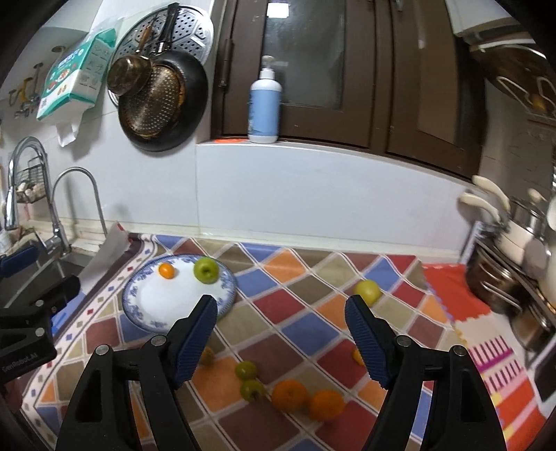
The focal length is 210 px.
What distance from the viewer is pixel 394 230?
452mm

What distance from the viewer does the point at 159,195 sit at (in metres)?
0.43

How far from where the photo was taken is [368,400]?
200mm

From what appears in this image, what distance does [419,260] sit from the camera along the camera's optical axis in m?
0.45

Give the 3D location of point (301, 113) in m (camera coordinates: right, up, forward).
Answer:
(0.044, 0.273, 0.409)

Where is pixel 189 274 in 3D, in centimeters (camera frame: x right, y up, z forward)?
(-18.4, -7.2, 40.0)

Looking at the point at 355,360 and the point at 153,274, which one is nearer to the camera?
the point at 355,360

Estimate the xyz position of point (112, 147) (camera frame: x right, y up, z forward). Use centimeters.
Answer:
(-42.0, 22.6, 37.1)

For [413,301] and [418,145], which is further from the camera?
[418,145]

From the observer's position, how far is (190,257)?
43.6 cm

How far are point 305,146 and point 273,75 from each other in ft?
0.54

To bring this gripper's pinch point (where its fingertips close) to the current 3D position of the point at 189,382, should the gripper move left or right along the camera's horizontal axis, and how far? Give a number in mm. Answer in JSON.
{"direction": "left", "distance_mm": 118}

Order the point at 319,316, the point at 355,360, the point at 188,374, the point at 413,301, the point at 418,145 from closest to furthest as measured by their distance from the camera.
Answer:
the point at 188,374 → the point at 355,360 → the point at 319,316 → the point at 413,301 → the point at 418,145

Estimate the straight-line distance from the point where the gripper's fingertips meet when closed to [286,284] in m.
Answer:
0.28

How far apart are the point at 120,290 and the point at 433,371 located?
1.532 feet

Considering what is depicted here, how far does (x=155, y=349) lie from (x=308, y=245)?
16.30 inches

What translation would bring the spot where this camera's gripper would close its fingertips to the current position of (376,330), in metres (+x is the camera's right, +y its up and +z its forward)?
(0.039, -0.002, -0.051)

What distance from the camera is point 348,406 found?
19.5cm

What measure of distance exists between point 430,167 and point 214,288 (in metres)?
0.58

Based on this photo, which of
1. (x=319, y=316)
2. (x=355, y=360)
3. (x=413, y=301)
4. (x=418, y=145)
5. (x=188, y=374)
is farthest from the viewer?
(x=418, y=145)

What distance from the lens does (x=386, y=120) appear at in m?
0.40

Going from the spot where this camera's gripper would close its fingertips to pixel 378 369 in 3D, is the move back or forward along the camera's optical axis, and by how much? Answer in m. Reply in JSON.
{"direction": "back", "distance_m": 0.064}

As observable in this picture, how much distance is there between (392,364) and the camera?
62mm

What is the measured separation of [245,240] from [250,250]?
0.03 meters

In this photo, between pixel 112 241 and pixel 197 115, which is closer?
pixel 197 115

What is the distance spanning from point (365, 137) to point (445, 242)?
355mm

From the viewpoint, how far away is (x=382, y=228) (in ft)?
1.48
